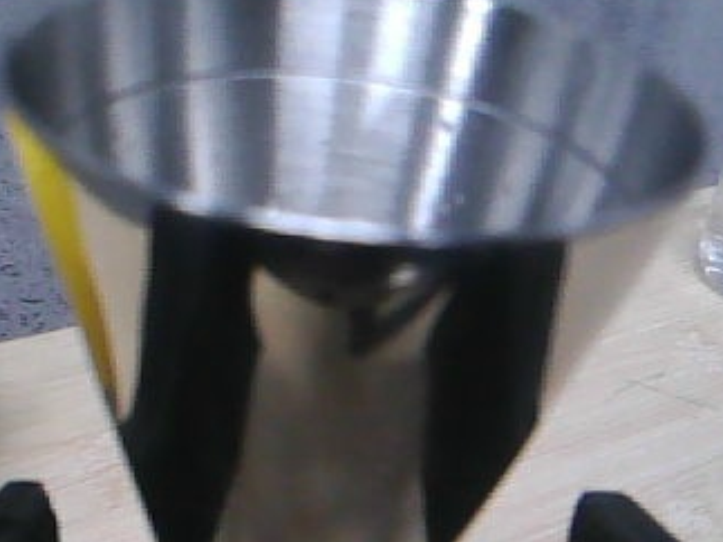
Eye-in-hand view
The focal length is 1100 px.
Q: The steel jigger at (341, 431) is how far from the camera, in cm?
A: Approximately 6.3 cm.
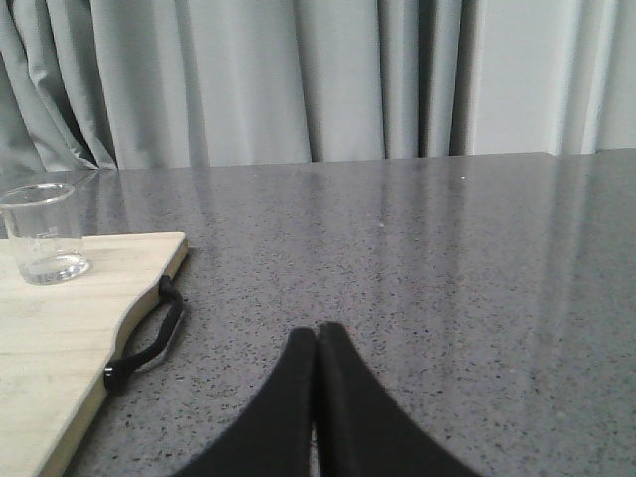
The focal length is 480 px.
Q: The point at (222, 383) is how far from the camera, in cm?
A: Approximately 26.2 cm.
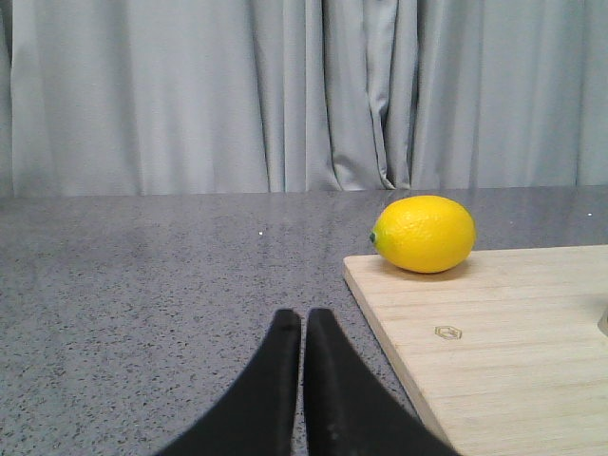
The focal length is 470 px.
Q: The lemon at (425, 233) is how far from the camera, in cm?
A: Approximately 36.7 cm.
